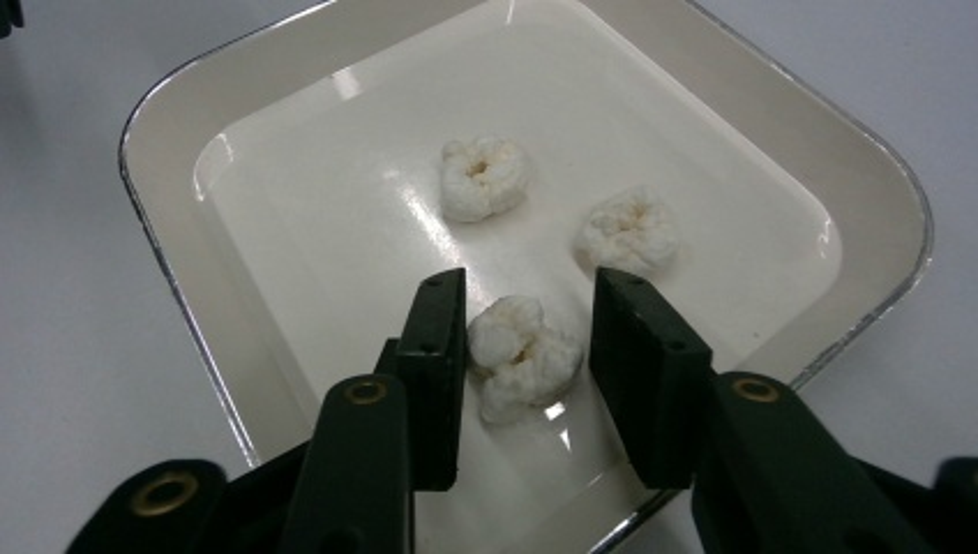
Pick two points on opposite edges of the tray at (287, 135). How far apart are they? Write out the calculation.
Physical size ~ 16.5 cm
Opposite edges: (158, 252), (884, 147)
Size in the image = sqrt((884 - 158)**2 + (252 - 147)**2) = 734 px
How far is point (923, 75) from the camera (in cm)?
15.2
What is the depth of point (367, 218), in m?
0.13
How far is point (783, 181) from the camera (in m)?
0.13
